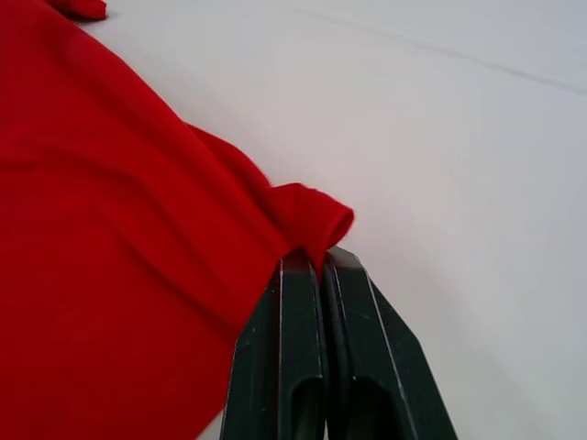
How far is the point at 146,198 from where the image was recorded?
15.0cm

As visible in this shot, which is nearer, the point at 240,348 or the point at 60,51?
the point at 240,348

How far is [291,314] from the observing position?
0.064m

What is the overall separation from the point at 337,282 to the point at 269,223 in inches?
1.86

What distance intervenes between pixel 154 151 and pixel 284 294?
0.120m

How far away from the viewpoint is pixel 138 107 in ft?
0.559

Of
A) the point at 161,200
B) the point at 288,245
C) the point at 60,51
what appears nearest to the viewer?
the point at 288,245

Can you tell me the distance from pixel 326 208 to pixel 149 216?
85mm

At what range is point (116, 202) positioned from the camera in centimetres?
15.5

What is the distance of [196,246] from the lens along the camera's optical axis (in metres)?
0.123

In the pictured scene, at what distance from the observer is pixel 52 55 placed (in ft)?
0.700

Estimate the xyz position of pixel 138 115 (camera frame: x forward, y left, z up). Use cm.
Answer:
(16.9, 7.3, 4.8)

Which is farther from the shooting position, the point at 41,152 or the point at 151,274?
the point at 41,152

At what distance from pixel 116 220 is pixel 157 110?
53mm

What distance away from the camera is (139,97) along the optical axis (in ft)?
0.565

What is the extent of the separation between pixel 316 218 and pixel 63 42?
0.699ft

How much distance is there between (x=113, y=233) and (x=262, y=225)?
7.2 centimetres

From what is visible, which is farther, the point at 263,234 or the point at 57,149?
the point at 57,149

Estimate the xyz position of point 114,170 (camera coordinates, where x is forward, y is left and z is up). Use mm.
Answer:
(163, 82, 21)

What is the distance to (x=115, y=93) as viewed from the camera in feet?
0.593

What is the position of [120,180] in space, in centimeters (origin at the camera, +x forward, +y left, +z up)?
(16.1, 7.8, 1.7)

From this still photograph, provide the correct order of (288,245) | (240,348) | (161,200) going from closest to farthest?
(240,348)
(288,245)
(161,200)

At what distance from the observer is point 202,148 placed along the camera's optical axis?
0.476ft
